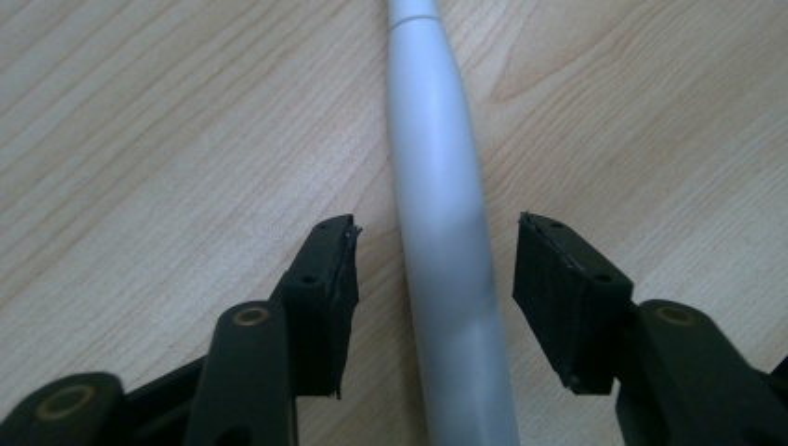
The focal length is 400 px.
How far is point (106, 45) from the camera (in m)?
0.126
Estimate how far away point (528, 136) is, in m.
0.132
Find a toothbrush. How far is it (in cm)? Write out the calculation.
Location: (461, 342)
Endpoints: (401, 230), (484, 218)
Apparent size = √((484 - 401)² + (230 - 218)²) = 84 px
Actual size ≈ 2.3 cm
Depth = focal length · actual size / apparent size = 400 · 2.3 / 84 = 11.0 cm
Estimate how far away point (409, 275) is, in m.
0.117
